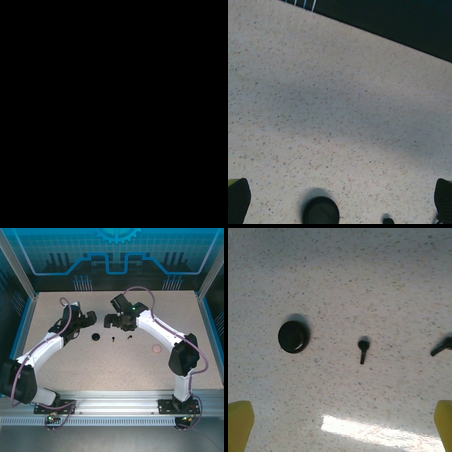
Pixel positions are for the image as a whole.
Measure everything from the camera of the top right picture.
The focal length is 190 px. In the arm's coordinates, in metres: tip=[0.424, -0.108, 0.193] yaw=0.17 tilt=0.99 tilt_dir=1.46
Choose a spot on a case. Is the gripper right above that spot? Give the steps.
Case: at (321, 217)
Where the gripper would land: (287, 204)
Error right in the image ≈ 0.039 m
Error up in the image ≈ -0.014 m
Image right, in the arm's axes = (cos(yaw), sin(yaw)) = (cos(0.17), sin(0.17)) = (0.986, 0.169)
Image up, in the arm's axes = (-sin(yaw), cos(yaw)) = (-0.169, 0.986)
Move = error right × image right + error up × image up = 0.039 × (0.986, 0.169) + (-0.014) × (-0.169, 0.986) = (0.041, -0.007) m
Goal = tip + move = (0.424, -0.108) + (0.041, -0.007) = (0.465, -0.115) m
Length of the move = √(0.041² + (-0.007)²) = 0.042 m
Lined up (within 0.02 m)? 0.042 ≥ 0.02, so no
